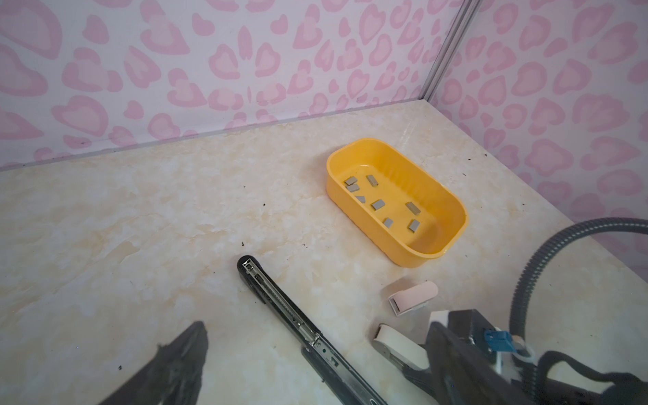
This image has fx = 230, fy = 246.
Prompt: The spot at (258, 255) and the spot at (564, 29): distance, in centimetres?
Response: 77.0 centimetres

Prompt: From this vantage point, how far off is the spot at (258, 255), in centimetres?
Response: 36.1 centimetres

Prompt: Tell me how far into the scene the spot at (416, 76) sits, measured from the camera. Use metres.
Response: 0.744 metres

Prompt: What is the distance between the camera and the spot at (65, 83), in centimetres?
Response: 36.1 centimetres

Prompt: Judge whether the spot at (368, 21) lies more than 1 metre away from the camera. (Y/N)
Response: N

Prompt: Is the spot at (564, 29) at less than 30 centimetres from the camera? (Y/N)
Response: N

